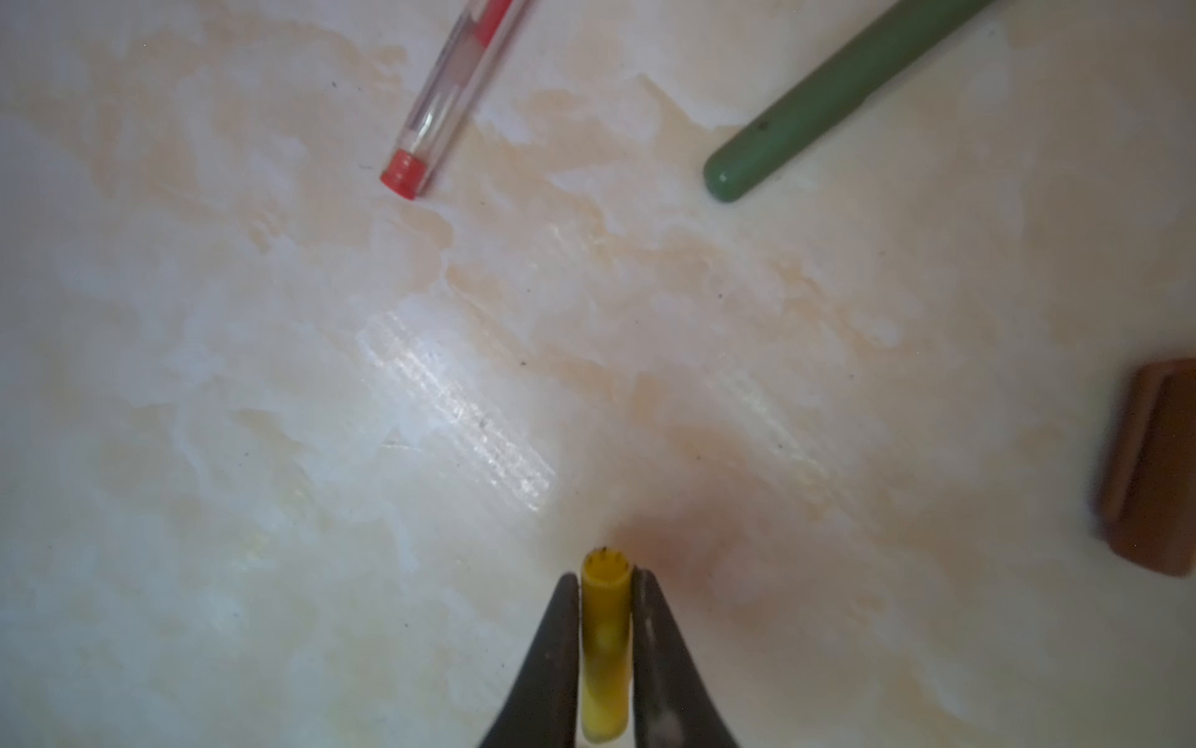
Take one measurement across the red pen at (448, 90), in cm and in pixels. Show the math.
Real span ≈ 1.1 cm
Opposite edges: (427, 79), (471, 102)
Span in the image = √((471 − 427)² + (102 − 79)²) = 50 px
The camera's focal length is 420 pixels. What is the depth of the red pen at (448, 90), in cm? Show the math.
Depth = focal length × real span / span in the image = 420 × 1.1 / 50 = 9.2 cm
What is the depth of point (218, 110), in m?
0.10
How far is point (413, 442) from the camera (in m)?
0.11
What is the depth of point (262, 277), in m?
0.11
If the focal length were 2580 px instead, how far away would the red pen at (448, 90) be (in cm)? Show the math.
Depth = focal length × real span / span in the image = 2580 × 1.1 / 50 = 56.8 cm
